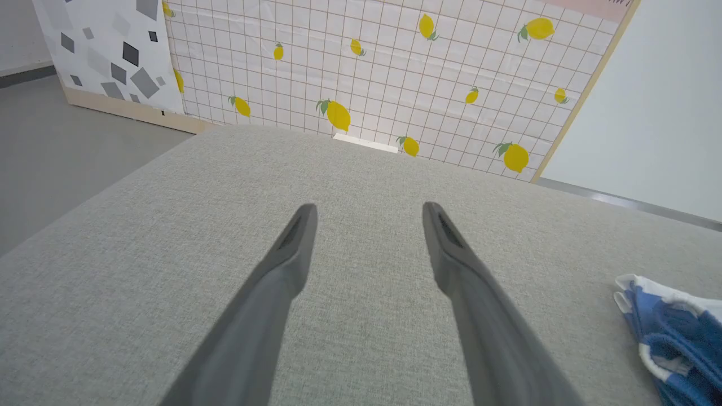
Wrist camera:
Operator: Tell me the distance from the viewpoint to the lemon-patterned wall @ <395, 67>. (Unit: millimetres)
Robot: 783 mm, roughly.
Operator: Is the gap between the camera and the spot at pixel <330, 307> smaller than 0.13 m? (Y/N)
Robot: N
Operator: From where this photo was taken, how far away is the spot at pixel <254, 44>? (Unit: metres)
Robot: Estimated at 0.809 m.
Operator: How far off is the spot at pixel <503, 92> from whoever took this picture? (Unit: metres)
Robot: Close to 0.769 m.
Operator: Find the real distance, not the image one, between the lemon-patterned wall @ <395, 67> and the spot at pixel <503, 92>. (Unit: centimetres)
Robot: Looks like 31.3 cm.
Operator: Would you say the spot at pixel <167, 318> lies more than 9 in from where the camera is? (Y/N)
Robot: N
